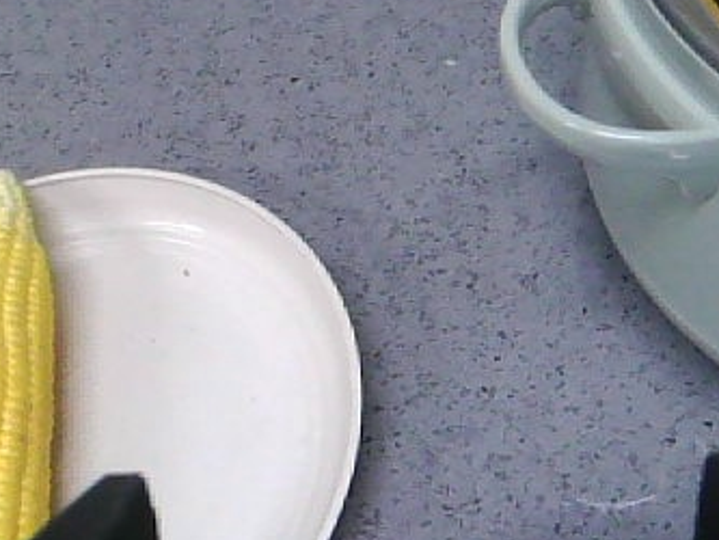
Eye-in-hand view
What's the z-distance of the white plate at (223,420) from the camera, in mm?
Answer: 330 millimeters
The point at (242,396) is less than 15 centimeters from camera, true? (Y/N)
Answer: N
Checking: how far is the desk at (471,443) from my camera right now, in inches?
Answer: 12.6 inches
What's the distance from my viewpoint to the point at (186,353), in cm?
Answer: 34.4 centimeters
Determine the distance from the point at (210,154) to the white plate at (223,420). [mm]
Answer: 115 millimeters
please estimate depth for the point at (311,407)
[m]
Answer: 0.322 meters
